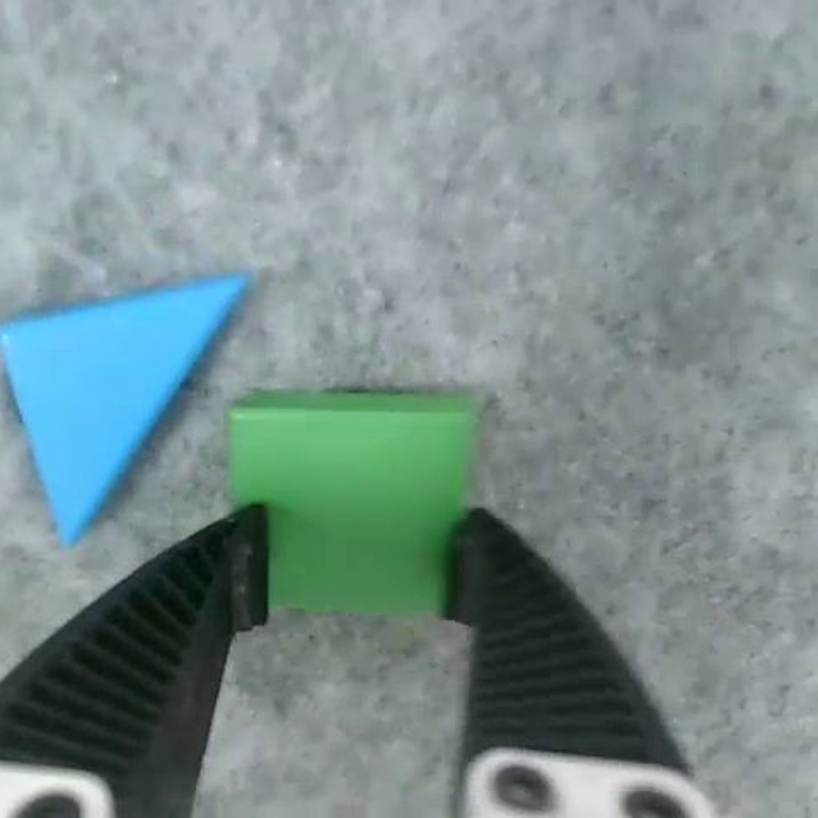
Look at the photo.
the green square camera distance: 11.2 centimeters
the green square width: 3.5 centimeters
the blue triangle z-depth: 10.5 centimeters
